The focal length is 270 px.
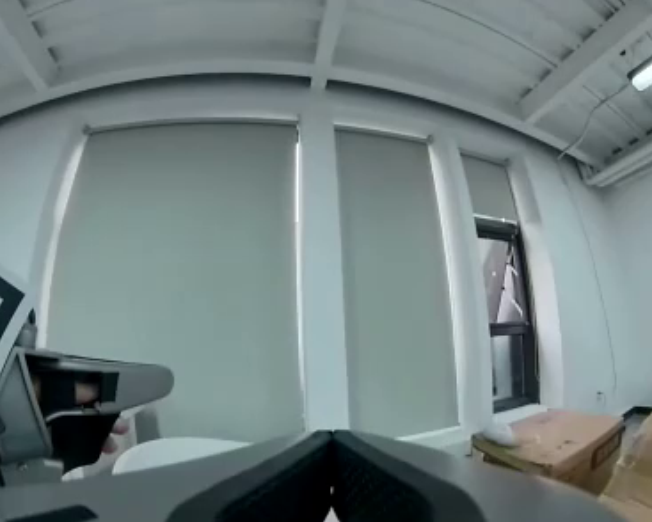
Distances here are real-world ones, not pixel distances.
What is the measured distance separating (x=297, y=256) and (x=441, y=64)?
1.71 m

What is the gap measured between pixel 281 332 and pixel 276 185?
906 millimetres

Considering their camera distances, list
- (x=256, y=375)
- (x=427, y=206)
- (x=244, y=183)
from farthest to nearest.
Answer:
(x=427, y=206) > (x=244, y=183) > (x=256, y=375)

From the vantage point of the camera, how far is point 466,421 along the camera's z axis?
1.39 metres

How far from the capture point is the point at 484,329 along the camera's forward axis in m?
1.45

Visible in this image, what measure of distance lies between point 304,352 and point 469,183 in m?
1.83

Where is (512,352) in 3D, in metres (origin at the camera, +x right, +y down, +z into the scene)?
(1.569, 0.728, 1.888)

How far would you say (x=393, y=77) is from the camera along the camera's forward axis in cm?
163.1

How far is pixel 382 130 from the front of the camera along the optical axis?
1.90 meters

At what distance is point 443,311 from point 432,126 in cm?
136.3

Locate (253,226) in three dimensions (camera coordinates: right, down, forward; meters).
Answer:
(-0.428, -0.209, 1.567)

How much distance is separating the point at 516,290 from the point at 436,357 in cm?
109.6

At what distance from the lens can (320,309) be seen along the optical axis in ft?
4.42

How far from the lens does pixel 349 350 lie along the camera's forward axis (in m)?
1.46

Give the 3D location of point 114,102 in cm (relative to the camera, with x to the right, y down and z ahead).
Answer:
(-142.4, -112.7, 145.9)

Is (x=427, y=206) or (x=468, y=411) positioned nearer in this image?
(x=468, y=411)

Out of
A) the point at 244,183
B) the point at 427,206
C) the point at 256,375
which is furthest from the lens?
the point at 427,206

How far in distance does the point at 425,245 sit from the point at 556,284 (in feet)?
3.73

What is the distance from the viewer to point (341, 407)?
1214mm

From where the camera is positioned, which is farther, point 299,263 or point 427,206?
point 427,206

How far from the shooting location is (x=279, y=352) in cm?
139.2

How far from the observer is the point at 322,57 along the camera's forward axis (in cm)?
149.4
